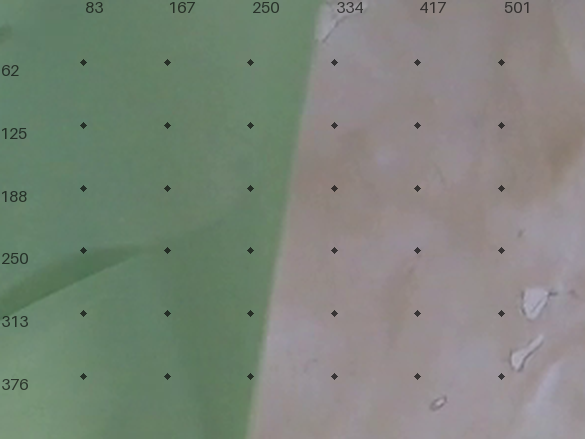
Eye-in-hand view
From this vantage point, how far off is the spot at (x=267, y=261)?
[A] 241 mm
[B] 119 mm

B

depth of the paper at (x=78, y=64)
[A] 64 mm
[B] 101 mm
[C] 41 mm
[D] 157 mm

B

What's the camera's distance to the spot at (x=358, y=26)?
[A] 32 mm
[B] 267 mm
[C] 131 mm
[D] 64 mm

C

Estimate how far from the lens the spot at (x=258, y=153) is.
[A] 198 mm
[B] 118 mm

B

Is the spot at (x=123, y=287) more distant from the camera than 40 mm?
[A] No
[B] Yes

B

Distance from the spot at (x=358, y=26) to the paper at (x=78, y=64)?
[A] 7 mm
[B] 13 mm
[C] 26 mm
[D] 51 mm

D

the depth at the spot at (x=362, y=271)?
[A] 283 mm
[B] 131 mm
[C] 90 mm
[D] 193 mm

B

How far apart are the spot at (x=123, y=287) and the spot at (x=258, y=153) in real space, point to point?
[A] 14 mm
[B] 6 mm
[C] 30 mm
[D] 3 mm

C

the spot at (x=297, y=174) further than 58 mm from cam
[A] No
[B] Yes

B

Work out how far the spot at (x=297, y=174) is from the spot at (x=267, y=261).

15 mm.

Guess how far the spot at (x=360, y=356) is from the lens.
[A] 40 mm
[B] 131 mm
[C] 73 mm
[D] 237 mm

B

